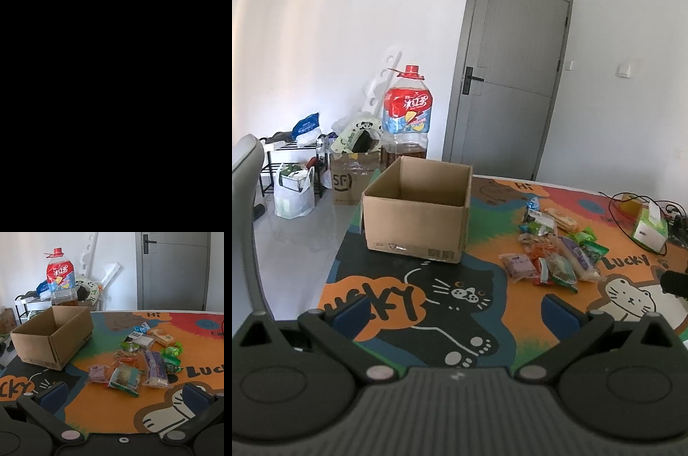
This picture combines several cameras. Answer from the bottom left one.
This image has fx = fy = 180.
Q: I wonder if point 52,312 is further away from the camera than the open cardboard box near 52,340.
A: yep
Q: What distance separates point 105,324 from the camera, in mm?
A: ~666 millimetres
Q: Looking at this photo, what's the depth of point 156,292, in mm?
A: ~2083 millimetres
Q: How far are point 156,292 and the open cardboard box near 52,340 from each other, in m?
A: ~1.920 metres
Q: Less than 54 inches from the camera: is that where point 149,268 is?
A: nope
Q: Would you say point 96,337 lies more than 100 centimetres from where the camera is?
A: nope
